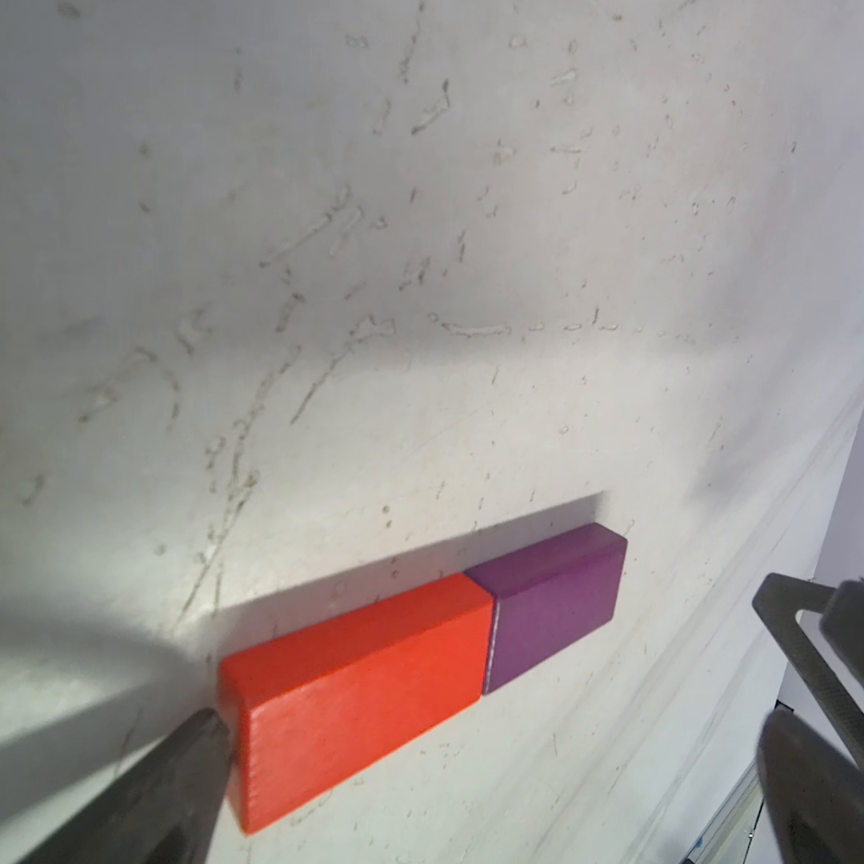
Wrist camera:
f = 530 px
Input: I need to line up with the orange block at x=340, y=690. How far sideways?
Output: 3.2 cm to the left
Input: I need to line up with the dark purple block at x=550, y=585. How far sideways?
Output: 1.4 cm to the right
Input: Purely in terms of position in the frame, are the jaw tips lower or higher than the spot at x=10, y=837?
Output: higher
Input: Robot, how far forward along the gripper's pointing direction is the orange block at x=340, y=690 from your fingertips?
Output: around 1.2 cm
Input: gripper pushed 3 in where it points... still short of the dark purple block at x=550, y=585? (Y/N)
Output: N
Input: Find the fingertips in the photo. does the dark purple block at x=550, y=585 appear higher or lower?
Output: higher
